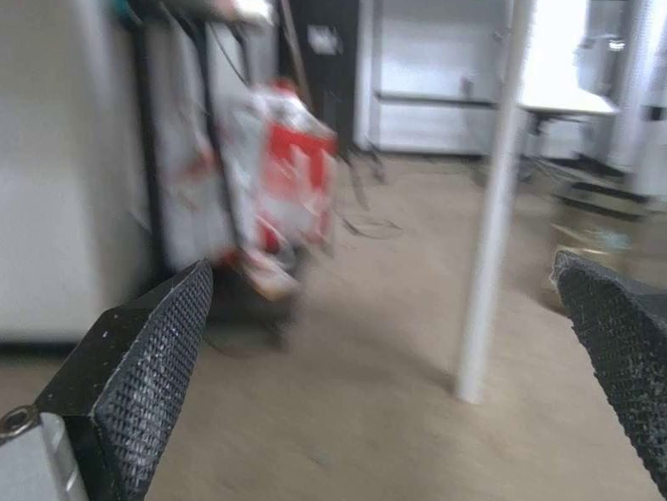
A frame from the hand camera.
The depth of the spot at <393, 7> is 101.2 inches.
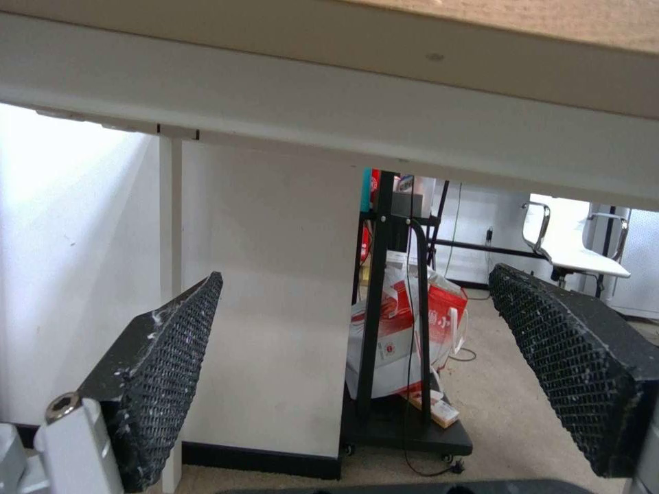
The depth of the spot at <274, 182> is 32.5 inches.
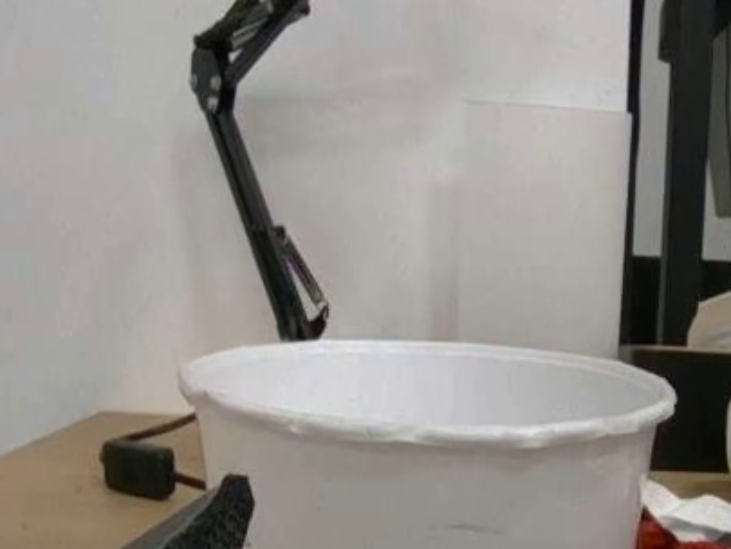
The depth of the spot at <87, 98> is 34.4 inches.
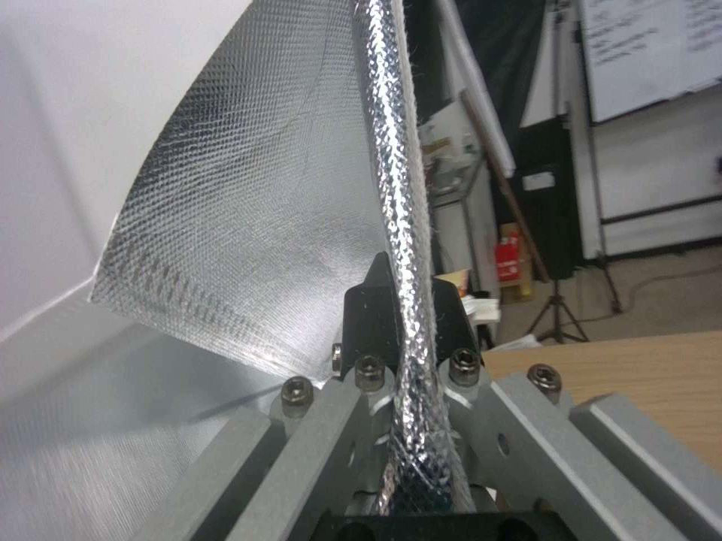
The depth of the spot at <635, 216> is 96.0 inches.
